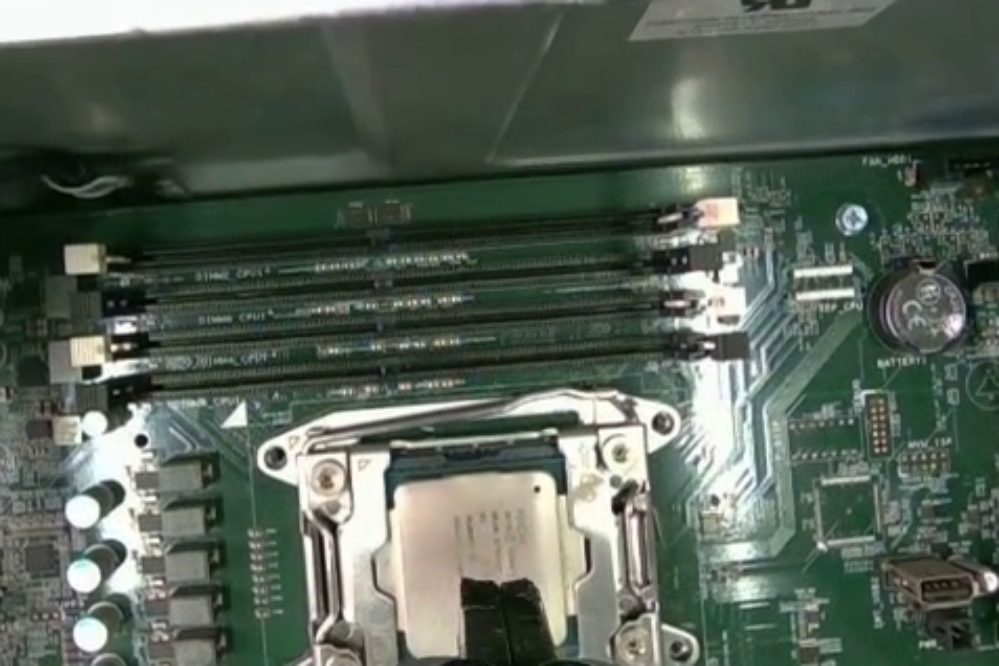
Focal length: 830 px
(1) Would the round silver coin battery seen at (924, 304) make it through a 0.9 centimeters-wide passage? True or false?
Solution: false
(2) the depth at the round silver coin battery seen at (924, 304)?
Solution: 20.0 centimeters
